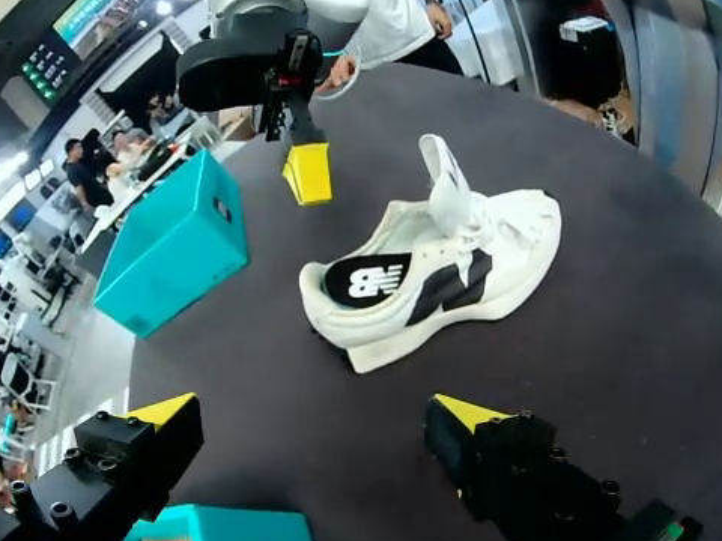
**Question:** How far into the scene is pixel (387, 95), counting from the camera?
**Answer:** about 75.2 centimeters

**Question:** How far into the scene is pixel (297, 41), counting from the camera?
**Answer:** about 16.4 centimeters

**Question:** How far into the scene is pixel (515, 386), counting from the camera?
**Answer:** about 25.4 centimeters

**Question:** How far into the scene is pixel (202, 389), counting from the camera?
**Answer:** about 39.4 centimeters

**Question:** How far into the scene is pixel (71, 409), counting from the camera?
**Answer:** about 189.0 centimeters

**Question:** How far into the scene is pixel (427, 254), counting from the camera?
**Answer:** about 25.9 centimeters

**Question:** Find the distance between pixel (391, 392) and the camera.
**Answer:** about 29.9 centimeters

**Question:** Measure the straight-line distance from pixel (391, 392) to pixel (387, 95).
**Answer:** about 74.0 centimeters

